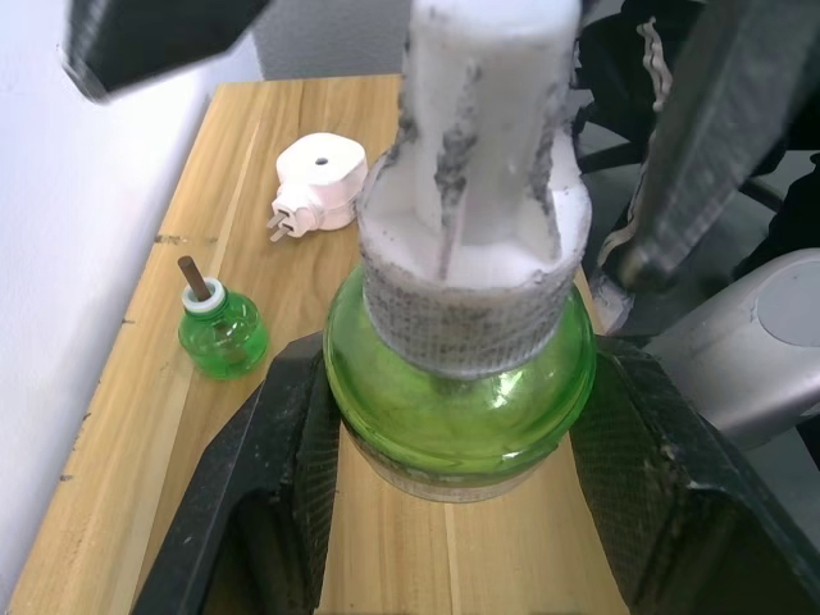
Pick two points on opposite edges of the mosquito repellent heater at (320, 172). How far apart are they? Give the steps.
Actual size ≈ 7.1 cm
Opposite edges: (312, 231), (327, 132)
Apparent size = √((327 − 312)² + (231 − 132)²) = 100 px
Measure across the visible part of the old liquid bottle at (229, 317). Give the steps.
Actual size ≈ 3.9 cm
Opposite edges: (182, 317), (260, 318)
Apparent size = √((260 − 182)² + (318 − 317)²) = 78 px
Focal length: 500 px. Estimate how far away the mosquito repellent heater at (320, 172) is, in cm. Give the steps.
Distance from the camera = focal length × actual size / apparent size = 500 × 7.1 / 100 = 35.5 cm
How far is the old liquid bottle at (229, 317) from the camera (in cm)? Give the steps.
Distance from the camera = focal length × actual size / apparent size = 500 × 3.9 / 78 = 25.0 cm
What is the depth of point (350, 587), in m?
0.219
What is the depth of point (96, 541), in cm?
23.7
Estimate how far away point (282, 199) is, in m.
0.330
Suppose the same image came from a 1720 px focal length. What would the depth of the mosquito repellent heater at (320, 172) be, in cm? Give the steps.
Distance from the camera = focal length × actual size / apparent size = 1720 × 7.1 / 100 = 122.1 cm
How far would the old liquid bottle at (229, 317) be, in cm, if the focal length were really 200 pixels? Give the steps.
Distance from the camera = focal length × actual size / apparent size = 200 × 3.9 / 78 = 10.0 cm
